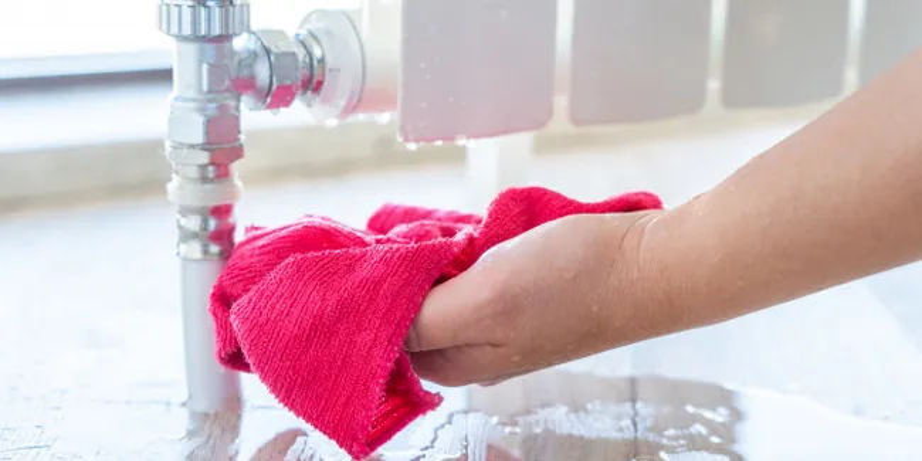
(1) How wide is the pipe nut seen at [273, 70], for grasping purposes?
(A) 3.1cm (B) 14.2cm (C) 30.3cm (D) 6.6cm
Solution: A
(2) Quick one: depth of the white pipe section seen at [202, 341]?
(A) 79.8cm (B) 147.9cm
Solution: A
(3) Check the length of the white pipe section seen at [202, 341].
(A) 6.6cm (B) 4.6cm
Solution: A
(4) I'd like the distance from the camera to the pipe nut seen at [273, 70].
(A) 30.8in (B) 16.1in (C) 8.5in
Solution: A
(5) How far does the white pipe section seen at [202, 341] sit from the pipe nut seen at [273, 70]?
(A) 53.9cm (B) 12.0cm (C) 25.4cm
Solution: B
